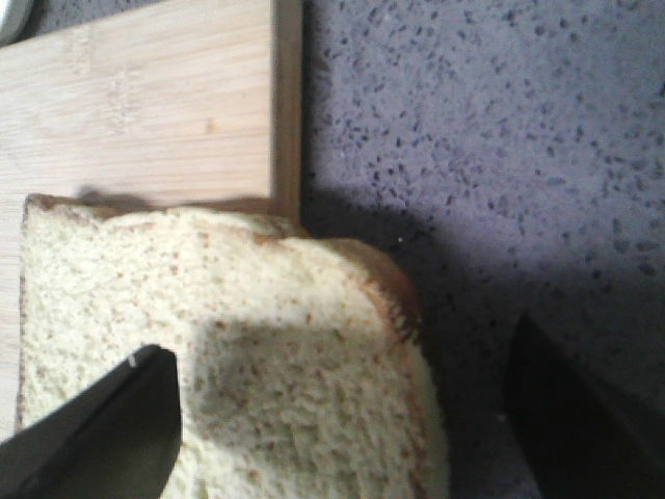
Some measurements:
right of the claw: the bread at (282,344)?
Nope.
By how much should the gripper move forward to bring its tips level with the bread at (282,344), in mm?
7 mm.
